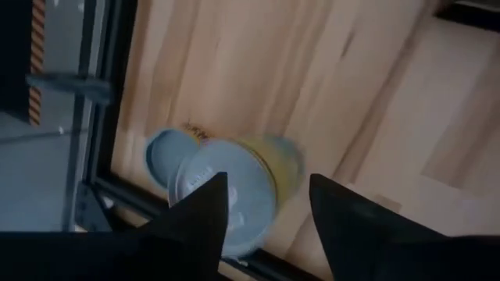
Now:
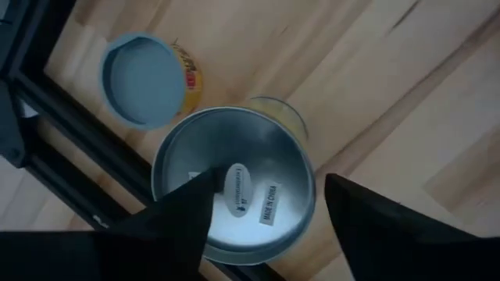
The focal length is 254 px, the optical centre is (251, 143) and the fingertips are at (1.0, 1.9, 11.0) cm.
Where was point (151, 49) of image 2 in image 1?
[174, 136]
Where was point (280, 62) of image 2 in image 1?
[268, 109]
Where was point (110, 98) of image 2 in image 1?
[154, 175]
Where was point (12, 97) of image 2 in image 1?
[96, 196]
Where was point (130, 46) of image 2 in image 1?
[160, 138]
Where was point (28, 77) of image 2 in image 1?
[102, 179]
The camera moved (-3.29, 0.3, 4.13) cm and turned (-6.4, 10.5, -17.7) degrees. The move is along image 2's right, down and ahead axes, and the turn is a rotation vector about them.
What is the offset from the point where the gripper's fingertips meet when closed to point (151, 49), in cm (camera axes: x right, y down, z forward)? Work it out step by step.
Same point in image 1: (174, 136)
Lens distortion: small
With the camera's turn undone = (174, 136) rotated by (6.4, -10.5, 17.7) degrees = (130, 73)
Parallax in y = 73 - 49 = 24 px
Pixels from centre = 73 - 143 = -70 px
Depth = (focal length * move down - pixels from centre * move ahead) / parallax = (254 * 0.3 - (-70) * 4.13) / 24 = (76.2 - (-289.1)) / 24 = 365.3 / 24 = 15.2 cm
Right of the camera = (x - centre x) * depth / focal length = (151 - 251) * 15.2 / 254 = -6.0 cm
Down from the camera = (y - centre y) * depth / focal length = (49 - 143) * 15.2 / 254 = -5.6 cm
Offset = (right, down, depth) - fingertips = (-6.0, -5.6, 15.2) - (1.0, 1.9, 11.0) = (-7.0, -7.5, 4.2) cm
Between the fingers? no
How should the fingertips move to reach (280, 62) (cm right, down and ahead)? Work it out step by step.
Same point in image 1: (268, 109)
Lens distortion: small
With the camera's turn undone = (268, 109) rotated by (6.4, -10.5, 17.7) degrees = (236, 80)
Parallax in x = 236 - 280 = -44 px
Pixels from centre = 236 - 251 = -15 px
Depth = (focal length * move right - pixels from centre * move ahead) / parallax = (254 * (-3.29) - (-15) * 4.13) / (-44) = (-835.66 - (-61.95)) / (-44) = -773.71 / (-44) = 17.6 cm
Right of the camera = (x - centre x) * depth / focal length = (280 - 251) * 17.6 / 254 = 2.0 cm
Down from the camera = (y - centre y) * depth / focal length = (62 - 143) * 17.6 / 254 = -5.6 cm
Offset = (right, down, depth) - fingertips = (2.0, -5.6, 17.6) - (1.0, 1.9, 11.0) = (1.0, -7.5, 6.6) cm
Between the fingers? no
